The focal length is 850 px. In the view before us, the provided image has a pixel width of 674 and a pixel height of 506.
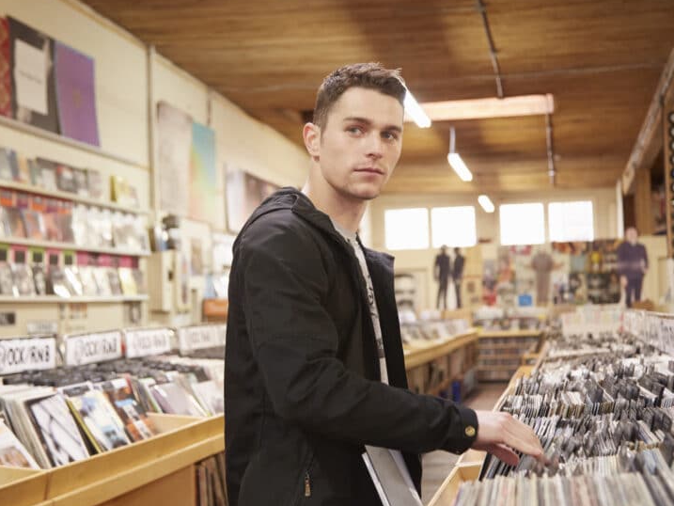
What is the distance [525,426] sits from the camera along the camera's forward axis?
5.51ft

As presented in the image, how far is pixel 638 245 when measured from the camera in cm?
1733

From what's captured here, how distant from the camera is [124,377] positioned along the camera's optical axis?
3.96m

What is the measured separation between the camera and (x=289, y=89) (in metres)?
11.7

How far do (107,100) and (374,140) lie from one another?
7.79 metres

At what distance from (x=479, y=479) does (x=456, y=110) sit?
1144cm

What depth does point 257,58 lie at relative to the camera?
33.6 feet

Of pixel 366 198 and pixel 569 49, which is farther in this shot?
pixel 569 49

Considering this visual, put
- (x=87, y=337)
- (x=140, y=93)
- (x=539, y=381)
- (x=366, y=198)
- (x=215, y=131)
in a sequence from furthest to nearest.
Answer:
1. (x=215, y=131)
2. (x=140, y=93)
3. (x=87, y=337)
4. (x=539, y=381)
5. (x=366, y=198)

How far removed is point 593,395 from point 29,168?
6215 mm

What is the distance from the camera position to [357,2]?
328 inches

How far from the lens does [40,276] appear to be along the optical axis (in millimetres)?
7544

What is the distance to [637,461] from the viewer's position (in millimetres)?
1484

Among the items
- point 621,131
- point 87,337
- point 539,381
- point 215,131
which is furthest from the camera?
point 621,131

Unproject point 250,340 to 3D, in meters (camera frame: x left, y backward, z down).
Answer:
(0.17, -1.65, 0.17)

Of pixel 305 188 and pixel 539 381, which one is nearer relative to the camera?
pixel 305 188

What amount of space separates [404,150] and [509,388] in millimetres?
13266

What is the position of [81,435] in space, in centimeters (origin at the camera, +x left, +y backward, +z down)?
(100, -330, 71)

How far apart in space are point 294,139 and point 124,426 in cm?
1239

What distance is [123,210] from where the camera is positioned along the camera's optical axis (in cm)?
908

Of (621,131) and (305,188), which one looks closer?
(305,188)

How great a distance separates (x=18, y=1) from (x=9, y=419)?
5.40m

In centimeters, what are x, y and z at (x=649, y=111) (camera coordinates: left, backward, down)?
(-500, -1371, -227)
